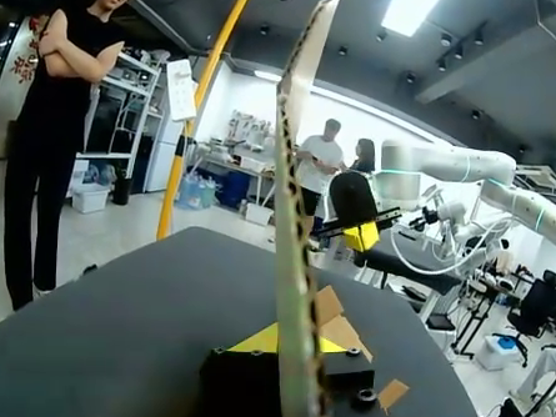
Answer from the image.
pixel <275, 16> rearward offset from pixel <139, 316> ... 3.19 metres.
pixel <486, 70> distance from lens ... 1.99 metres.
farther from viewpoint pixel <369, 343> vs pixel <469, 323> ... Pixel <469, 323>.
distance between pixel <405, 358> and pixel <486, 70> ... 3.28 metres.
